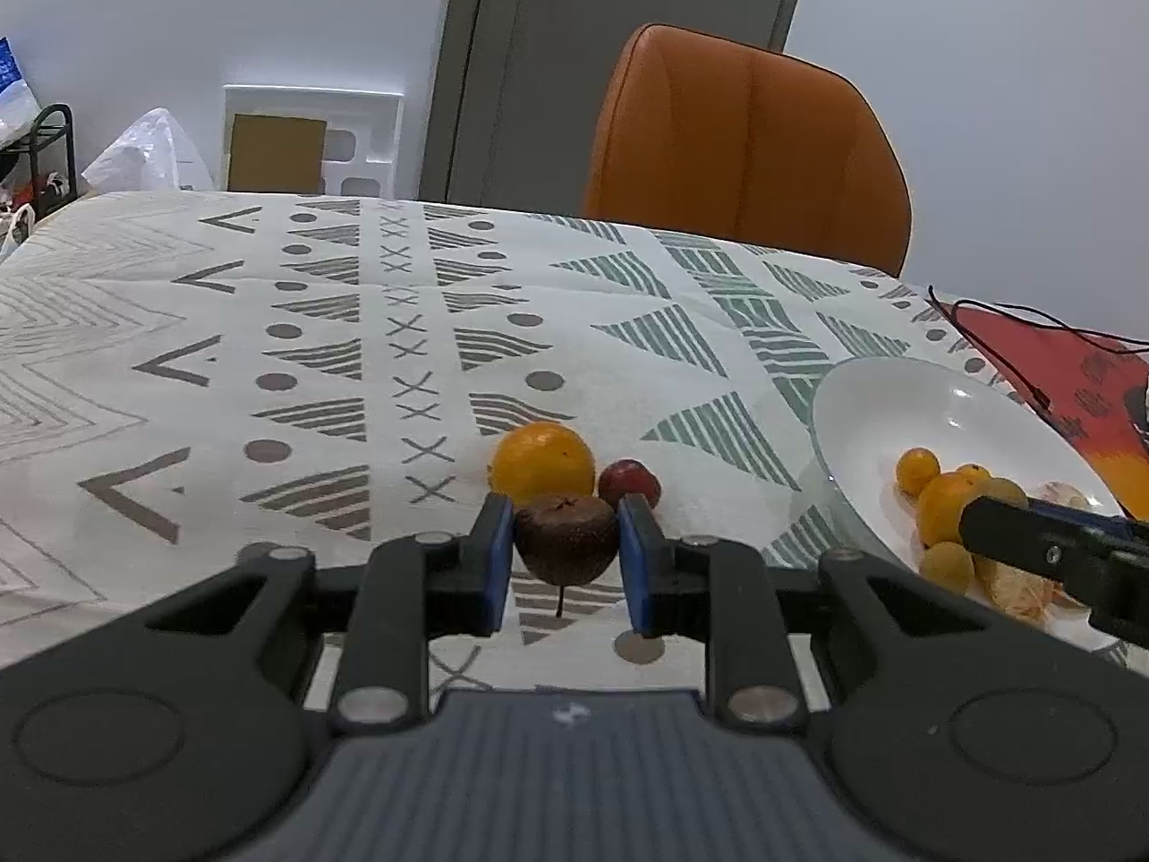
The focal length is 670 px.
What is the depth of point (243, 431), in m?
0.248
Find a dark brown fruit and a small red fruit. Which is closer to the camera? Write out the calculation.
Dark brown fruit: at (568, 540), depth ≈ 13.5 cm
Small red fruit: at (618, 475), depth ≈ 25.6 cm
Compare the depths: 13.5 < 25.6
Answer: dark brown fruit
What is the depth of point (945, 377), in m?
0.353
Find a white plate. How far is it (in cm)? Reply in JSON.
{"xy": [877, 406], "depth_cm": 33.4}
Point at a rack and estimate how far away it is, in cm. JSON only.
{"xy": [46, 132], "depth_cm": 126.4}
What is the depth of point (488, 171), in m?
1.708
